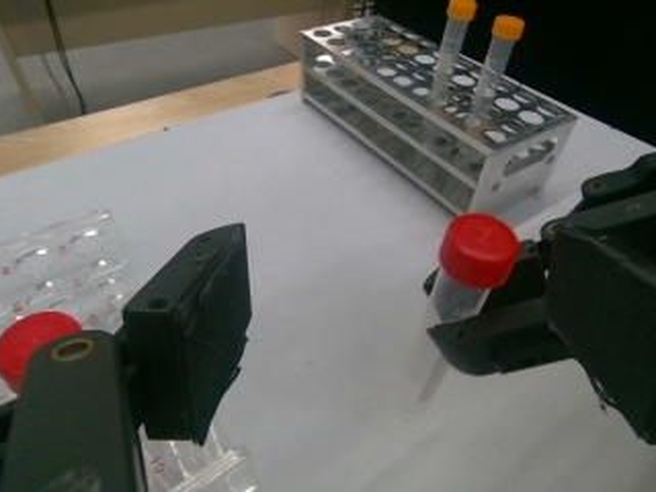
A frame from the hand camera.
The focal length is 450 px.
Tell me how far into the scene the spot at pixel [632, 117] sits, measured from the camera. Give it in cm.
I'd say 87.1 cm.

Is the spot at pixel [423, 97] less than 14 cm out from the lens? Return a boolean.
false

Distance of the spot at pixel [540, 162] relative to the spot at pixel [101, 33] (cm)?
Somewhere around 141.0 cm.

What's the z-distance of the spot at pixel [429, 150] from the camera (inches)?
Somewhere near 13.5 in.

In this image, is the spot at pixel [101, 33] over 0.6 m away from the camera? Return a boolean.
true

